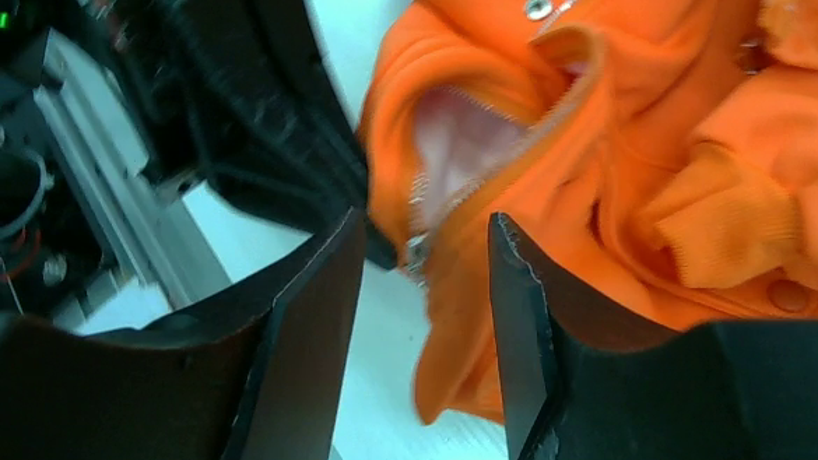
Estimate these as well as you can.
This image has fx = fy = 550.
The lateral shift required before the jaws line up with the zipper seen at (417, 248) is 0.4 centimetres to the left.
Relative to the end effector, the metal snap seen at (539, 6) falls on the right.
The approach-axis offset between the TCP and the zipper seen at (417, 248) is 1.7 centimetres.
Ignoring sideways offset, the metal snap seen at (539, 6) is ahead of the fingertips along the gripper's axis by 17.2 centimetres.
